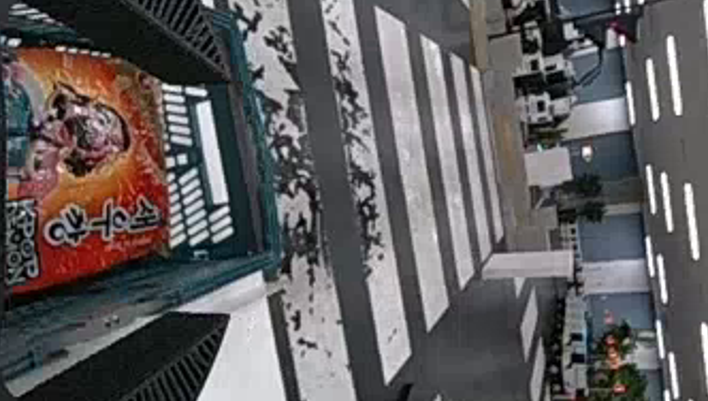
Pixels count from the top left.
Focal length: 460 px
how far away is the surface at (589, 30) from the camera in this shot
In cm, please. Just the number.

550.4

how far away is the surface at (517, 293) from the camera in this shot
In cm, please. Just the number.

651.2

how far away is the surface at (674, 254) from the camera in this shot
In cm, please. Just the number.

887.8

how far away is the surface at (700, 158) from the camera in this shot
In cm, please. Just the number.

613.3

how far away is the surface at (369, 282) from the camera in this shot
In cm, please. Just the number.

252.5

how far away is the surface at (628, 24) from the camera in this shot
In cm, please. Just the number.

533.0

